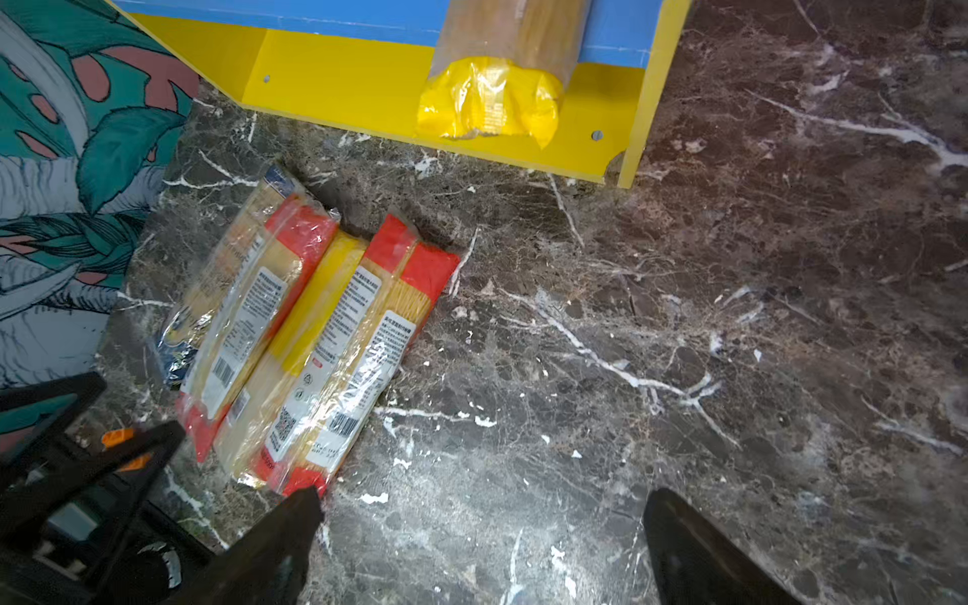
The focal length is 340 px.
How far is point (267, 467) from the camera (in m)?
0.33
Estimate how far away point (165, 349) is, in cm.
39.4
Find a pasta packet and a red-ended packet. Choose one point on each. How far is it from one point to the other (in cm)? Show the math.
Pasta packet: pixel (189, 318), depth: about 39.1 cm
Red-ended packet: pixel (287, 250), depth: about 34.7 cm
Difference across the image: about 15.3 cm
Depth difference = 39.1 - 34.7 = 4.4 cm
Distance = sqrt(difference across the image^2 + depth difference^2) = sqrt(15.3^2 + 4.4^2) = 15.9 cm
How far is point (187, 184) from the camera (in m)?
0.47
